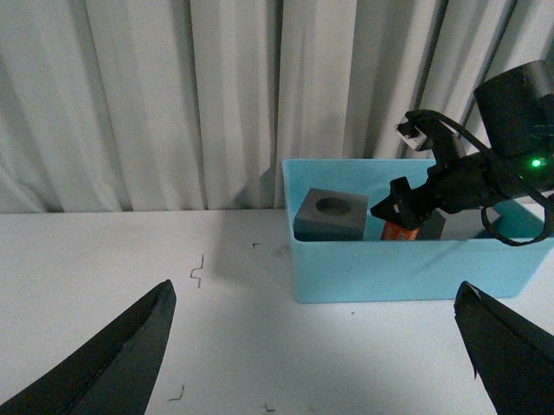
Operator: Give me the depth of the point at (67,201). Measure in inches.
Robot: 23.7 inches
Operator: Give me the depth of the point at (410,304). Measure in inches.
Robot: 17.3 inches
Operator: Give me the depth of the point at (204,134). Measure in inches.
Robot: 21.3 inches
Operator: Give me the depth of the point at (529,265). Measure in inches.
Robot: 16.2 inches
Operator: Give me the depth of the point at (195,308). Measure in inches.
Robot: 17.1 inches
